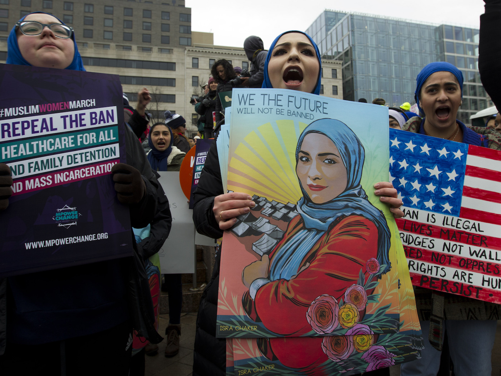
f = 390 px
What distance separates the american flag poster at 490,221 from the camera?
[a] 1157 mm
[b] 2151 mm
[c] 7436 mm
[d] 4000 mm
a
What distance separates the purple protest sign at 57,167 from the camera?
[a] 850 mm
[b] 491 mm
a
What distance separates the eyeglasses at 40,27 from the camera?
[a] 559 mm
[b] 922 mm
b
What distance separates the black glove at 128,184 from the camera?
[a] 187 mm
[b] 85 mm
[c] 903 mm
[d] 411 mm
c
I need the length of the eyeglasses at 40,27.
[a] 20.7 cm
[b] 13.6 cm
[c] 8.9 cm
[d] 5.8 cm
b
